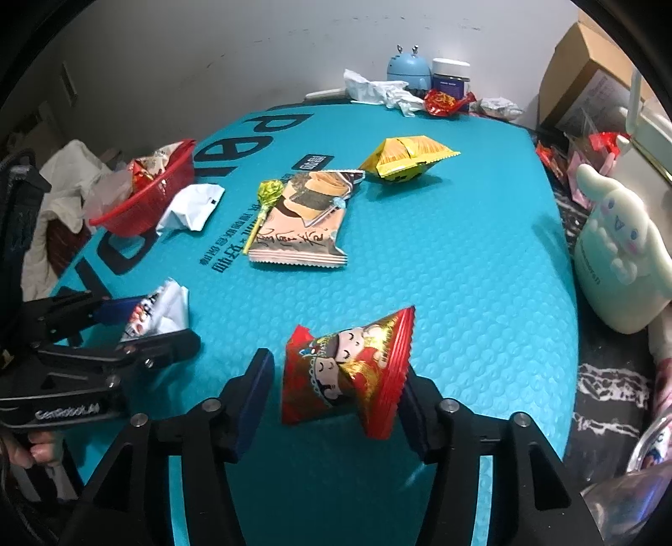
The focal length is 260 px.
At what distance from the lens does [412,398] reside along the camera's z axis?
3.18 inches

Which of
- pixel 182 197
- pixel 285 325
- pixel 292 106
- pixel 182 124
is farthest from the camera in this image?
pixel 182 124

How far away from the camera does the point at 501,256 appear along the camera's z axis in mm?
144

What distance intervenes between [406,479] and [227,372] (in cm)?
11.2

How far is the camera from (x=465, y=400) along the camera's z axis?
101mm

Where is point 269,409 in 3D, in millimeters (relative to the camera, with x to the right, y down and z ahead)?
(-31, 63, 120)

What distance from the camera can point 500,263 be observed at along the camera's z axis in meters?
0.141

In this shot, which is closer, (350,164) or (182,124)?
(350,164)

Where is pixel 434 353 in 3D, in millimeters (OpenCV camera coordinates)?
(52, 34, 120)

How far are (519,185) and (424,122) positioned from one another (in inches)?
7.44

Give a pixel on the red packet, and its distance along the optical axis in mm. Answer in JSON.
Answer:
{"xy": [349, 370], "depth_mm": 87}

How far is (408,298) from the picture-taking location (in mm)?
144

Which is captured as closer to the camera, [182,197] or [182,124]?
[182,197]

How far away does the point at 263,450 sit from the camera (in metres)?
0.107

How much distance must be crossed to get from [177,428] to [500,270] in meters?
0.183

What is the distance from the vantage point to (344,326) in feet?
0.464

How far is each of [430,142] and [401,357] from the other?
0.616 feet

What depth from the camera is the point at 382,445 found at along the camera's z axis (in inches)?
3.93
